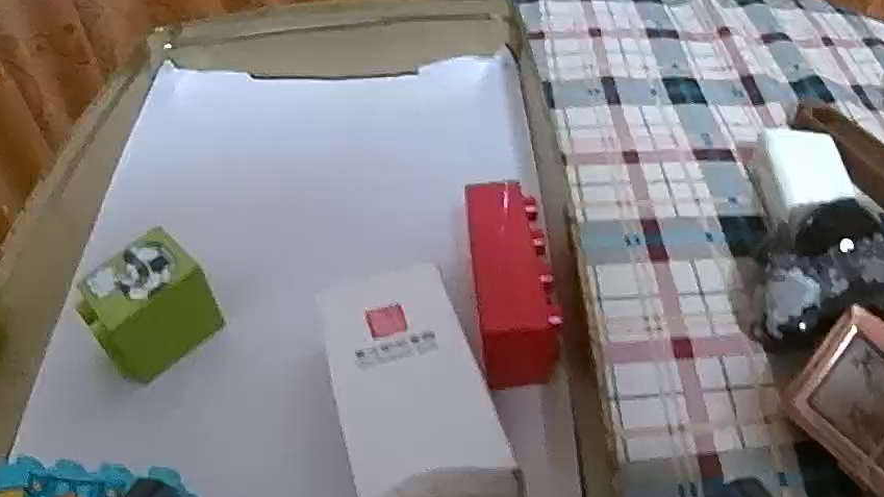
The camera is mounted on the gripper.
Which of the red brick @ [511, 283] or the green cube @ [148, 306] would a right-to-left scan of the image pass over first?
The red brick
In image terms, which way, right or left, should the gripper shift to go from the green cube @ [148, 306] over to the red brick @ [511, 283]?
Right
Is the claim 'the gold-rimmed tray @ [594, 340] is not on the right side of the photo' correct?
No
